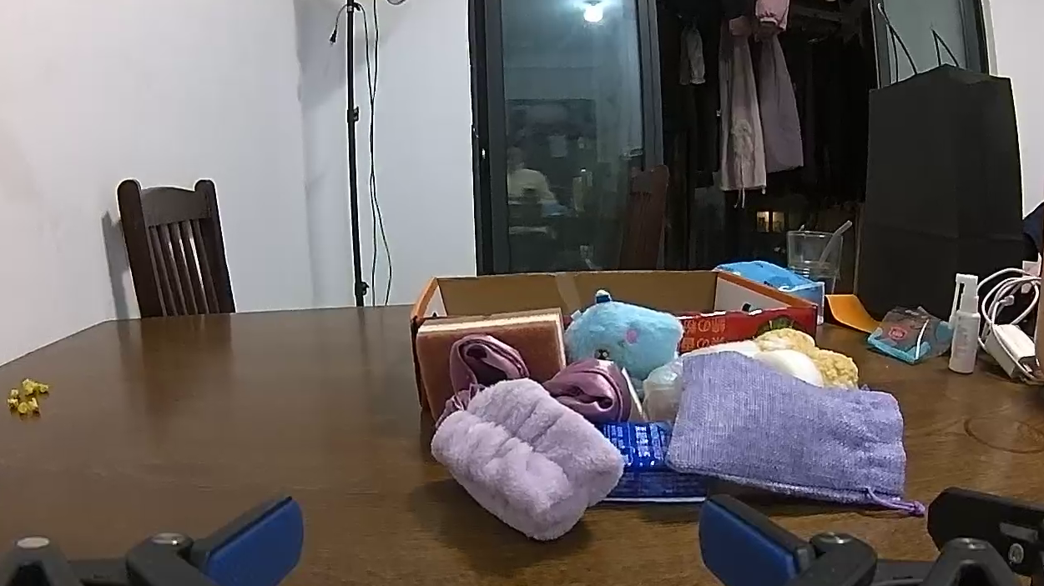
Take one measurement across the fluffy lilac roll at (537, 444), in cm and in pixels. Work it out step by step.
True size: about 6.2 cm
Edge pixels: (478, 503), (572, 410)
Size in the image = sqrt((572 - 478)^2 + (503 - 410)^2) = 132 px
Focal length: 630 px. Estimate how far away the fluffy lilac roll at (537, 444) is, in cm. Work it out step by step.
Depth = focal length * true size / size in the image = 630 * 6.2 / 132 = 29.6 cm
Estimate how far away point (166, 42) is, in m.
1.02
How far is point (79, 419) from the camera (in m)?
0.45
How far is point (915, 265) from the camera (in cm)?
63.7
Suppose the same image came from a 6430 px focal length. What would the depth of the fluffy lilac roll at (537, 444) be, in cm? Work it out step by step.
Depth = focal length * true size / size in the image = 6430 * 6.2 / 132 = 302.0 cm
